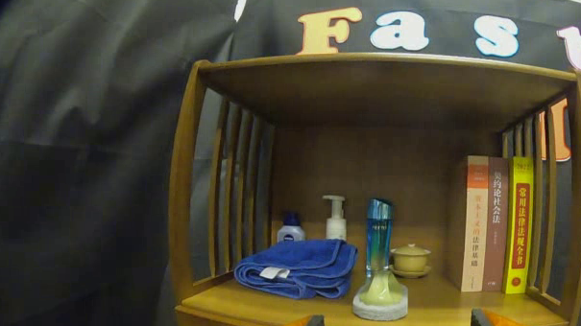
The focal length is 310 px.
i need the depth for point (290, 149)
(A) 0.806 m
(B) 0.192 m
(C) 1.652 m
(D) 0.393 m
A

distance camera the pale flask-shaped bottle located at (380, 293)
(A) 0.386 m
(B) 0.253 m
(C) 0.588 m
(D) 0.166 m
A

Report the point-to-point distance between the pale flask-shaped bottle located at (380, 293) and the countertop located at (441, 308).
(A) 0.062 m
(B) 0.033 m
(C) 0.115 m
C

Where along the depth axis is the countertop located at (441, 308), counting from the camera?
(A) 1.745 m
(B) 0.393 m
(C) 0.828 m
B

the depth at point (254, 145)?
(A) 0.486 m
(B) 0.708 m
B

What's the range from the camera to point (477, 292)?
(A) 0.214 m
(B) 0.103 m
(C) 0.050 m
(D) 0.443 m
D

